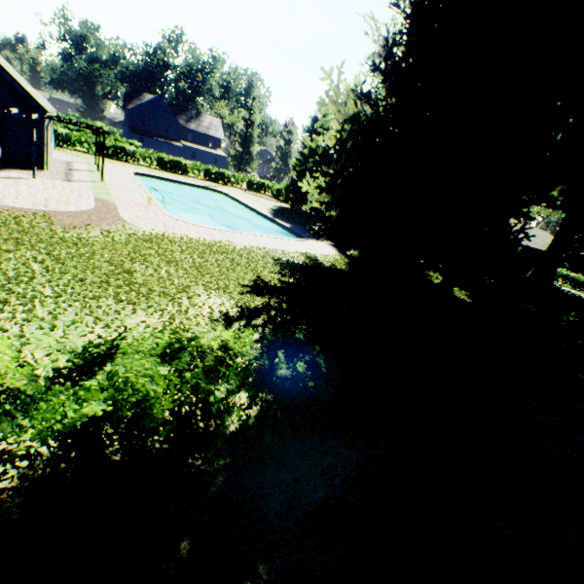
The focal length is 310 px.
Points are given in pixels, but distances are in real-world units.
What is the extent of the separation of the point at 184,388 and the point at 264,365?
1.06m

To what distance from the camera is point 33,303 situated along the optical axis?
654 cm

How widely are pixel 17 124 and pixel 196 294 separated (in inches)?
735

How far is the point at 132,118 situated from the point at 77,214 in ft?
216

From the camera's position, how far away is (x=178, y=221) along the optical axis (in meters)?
17.0

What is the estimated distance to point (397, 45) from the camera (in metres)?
13.3

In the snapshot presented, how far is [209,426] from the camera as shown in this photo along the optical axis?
3.64 m

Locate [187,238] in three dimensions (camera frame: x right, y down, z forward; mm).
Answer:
(-4771, -2378, 13988)

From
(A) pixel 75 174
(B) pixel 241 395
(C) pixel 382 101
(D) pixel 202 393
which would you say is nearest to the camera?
(D) pixel 202 393

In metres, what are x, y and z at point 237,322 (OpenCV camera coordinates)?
(-1.52, 0.84, 8.38)

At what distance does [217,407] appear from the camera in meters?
3.43

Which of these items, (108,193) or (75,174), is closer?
(108,193)

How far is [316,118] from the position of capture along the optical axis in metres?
34.4

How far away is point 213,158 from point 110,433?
77763 millimetres

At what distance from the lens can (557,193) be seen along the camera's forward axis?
591 inches

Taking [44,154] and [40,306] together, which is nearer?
[40,306]

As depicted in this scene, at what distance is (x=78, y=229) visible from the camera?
11636 mm

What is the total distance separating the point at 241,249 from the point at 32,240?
794 centimetres

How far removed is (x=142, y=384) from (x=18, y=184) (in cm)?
1813

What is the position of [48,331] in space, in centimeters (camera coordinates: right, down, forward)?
(-469, 76, 584)

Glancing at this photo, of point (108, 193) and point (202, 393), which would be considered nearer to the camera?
point (202, 393)

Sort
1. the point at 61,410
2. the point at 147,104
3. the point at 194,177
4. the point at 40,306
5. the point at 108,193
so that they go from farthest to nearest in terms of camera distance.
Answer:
the point at 147,104, the point at 194,177, the point at 108,193, the point at 40,306, the point at 61,410

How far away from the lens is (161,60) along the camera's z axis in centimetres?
7529
